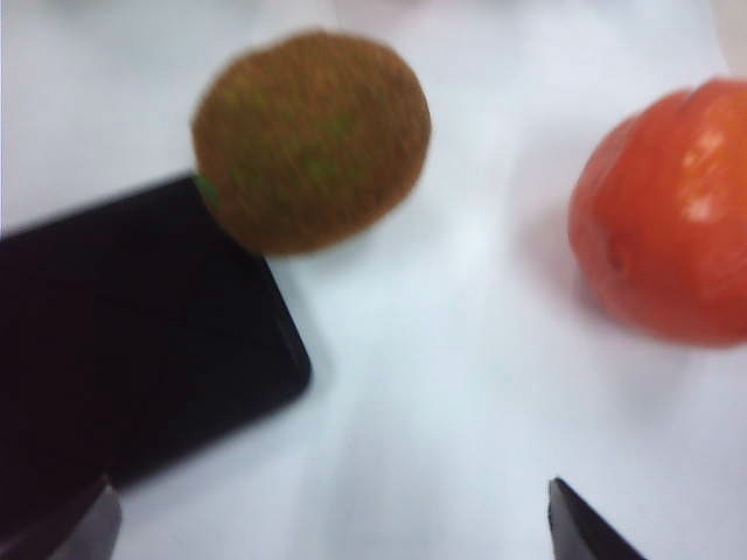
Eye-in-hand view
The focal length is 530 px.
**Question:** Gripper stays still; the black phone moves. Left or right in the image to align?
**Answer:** Right

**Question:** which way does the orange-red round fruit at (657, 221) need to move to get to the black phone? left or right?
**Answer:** Left

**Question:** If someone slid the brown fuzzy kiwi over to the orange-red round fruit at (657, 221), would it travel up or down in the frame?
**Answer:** Down

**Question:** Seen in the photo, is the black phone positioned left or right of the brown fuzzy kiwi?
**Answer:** Left

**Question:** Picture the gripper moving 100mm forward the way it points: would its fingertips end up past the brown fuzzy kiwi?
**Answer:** Yep

